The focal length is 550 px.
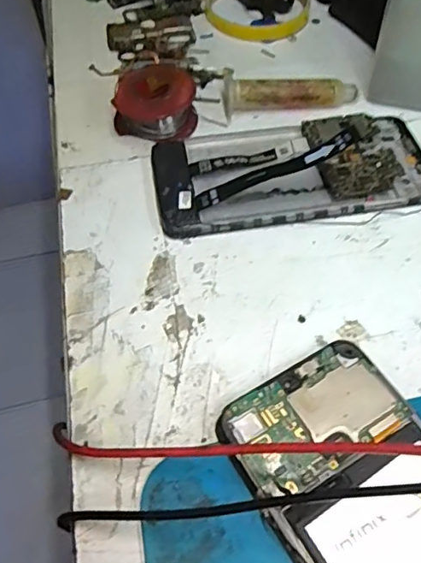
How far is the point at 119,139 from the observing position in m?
0.345

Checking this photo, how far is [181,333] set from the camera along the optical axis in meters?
0.255

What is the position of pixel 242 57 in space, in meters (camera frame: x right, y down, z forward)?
(0.024, -0.164, 0.393)

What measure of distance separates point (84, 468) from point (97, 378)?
0.038 m

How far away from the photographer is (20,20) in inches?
46.85

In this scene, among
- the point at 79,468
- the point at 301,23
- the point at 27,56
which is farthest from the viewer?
the point at 27,56

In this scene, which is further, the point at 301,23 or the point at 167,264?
the point at 301,23

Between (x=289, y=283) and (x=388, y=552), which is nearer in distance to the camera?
(x=388, y=552)

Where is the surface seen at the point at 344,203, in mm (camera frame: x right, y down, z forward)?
(73, -43, 292)

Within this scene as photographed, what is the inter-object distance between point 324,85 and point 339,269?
13.8cm

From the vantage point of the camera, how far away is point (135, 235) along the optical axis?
289 millimetres

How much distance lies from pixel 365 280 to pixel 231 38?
0.236m

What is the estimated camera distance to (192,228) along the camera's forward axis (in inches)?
11.25

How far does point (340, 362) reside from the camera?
9.23 inches

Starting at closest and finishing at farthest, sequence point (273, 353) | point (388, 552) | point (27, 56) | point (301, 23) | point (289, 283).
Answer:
point (388, 552)
point (273, 353)
point (289, 283)
point (301, 23)
point (27, 56)

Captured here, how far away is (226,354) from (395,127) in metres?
0.188

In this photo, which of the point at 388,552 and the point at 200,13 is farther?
the point at 200,13

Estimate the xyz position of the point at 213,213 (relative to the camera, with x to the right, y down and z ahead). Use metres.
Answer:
(0.002, -0.036, 0.289)

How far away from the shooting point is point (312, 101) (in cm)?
34.8

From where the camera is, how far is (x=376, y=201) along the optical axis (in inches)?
11.55

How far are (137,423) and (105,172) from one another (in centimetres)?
15.4

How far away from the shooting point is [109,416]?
235 millimetres

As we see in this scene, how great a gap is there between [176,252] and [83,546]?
0.138m
